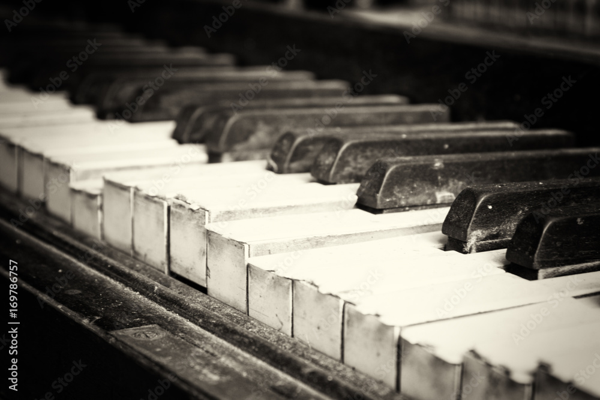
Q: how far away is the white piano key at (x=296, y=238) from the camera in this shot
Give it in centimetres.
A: About 30.2 centimetres.
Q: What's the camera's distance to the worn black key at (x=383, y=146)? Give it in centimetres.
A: About 37.1 centimetres.
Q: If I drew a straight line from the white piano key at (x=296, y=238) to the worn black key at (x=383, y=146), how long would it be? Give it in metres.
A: About 0.078 metres.
